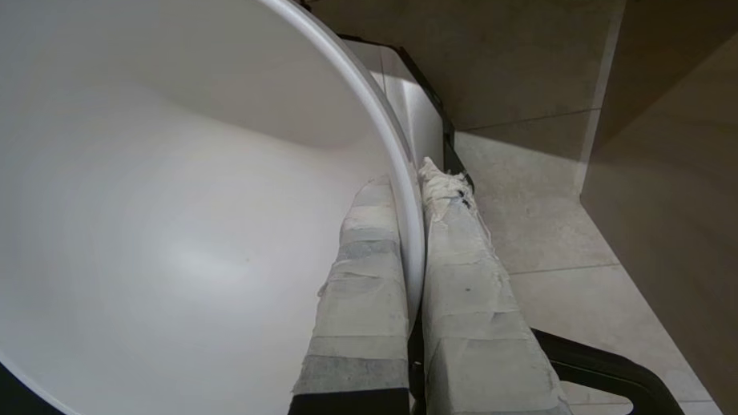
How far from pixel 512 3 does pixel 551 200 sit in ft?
1.349

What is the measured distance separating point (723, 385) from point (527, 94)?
779 millimetres

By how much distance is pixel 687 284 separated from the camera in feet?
1.549

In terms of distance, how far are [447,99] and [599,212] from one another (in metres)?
0.402

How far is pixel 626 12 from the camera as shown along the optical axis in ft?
3.102

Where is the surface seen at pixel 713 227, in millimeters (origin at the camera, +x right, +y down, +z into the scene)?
(295, 18, 439)

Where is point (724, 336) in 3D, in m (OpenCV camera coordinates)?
(0.271, 0.099, 0.389)

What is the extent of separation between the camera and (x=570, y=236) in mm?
1112

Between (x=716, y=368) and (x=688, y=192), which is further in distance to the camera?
(x=688, y=192)

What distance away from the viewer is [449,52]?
3.538 feet

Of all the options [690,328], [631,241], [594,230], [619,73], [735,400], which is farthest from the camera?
[594,230]

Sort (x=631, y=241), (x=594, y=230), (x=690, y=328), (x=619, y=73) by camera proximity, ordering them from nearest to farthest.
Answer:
(x=690, y=328)
(x=631, y=241)
(x=619, y=73)
(x=594, y=230)

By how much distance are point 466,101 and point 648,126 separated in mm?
465

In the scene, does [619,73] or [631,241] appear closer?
[631,241]

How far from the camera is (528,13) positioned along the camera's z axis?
1.025 metres

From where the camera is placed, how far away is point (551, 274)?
1.141m

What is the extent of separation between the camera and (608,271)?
1.105 metres

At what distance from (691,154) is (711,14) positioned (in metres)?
0.149

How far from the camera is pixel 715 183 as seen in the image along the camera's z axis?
0.451 meters

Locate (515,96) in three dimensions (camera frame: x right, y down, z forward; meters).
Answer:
(0.302, -0.228, 1.069)

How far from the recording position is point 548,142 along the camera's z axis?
1.076m

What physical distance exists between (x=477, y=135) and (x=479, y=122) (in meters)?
0.027

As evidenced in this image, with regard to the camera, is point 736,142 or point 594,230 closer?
point 736,142
